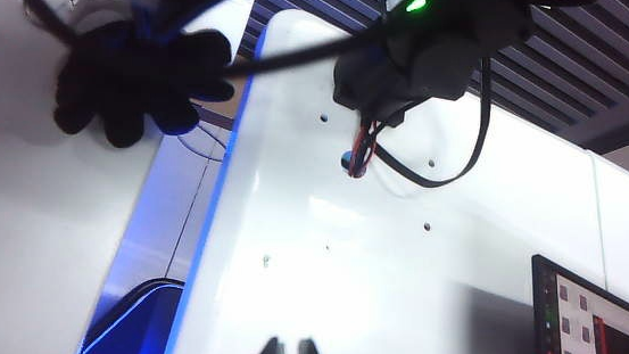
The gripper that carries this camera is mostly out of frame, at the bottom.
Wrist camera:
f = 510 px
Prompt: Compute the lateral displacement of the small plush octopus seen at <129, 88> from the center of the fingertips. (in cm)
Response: The left/right gap between the gripper fingers and the small plush octopus seen at <129, 88> measures 10.2 centimeters to the left.

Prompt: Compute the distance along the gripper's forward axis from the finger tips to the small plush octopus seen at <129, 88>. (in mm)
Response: Looking down the gripper's axis, the fingertips are behind the small plush octopus seen at <129, 88> by 181 millimeters.

